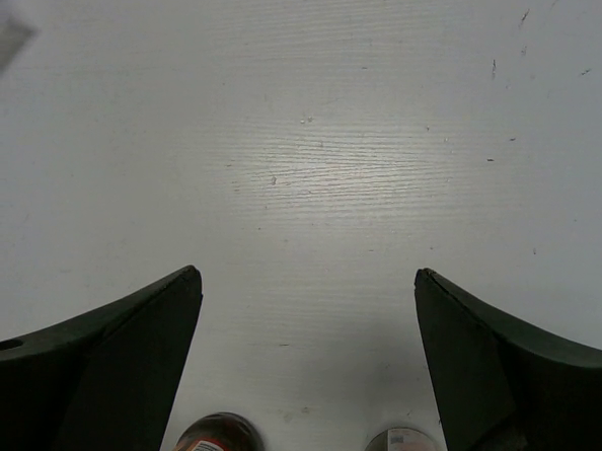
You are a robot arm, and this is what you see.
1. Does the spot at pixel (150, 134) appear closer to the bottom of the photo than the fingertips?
No
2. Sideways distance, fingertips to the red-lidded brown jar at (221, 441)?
Left 6.5 cm
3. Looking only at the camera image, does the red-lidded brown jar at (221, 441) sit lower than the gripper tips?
Yes
